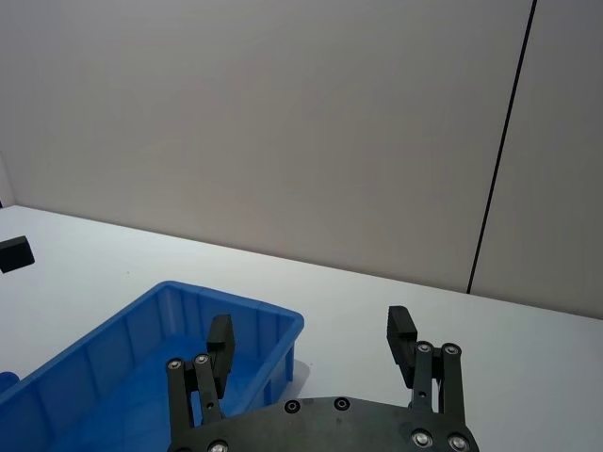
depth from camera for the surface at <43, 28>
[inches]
25.4in
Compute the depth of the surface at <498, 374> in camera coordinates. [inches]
15.7in
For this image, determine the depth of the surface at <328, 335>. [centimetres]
45.5cm
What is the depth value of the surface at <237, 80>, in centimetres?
55.9cm
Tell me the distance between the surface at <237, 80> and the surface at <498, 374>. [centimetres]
51.7cm
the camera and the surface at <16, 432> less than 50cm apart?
Yes
